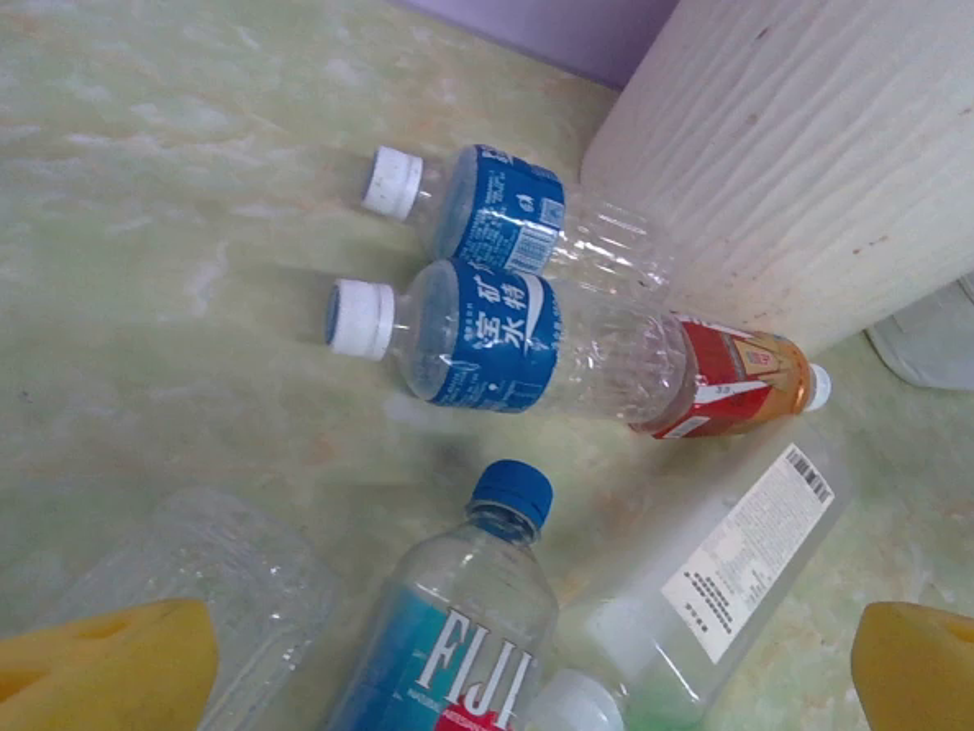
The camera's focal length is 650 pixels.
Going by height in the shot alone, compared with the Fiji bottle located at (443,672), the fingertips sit higher.
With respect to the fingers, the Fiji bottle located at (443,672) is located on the left.
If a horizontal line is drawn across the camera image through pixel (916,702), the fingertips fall above it.
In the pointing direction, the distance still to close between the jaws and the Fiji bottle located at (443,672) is 2.2 inches.
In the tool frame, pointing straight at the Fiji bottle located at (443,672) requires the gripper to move down.
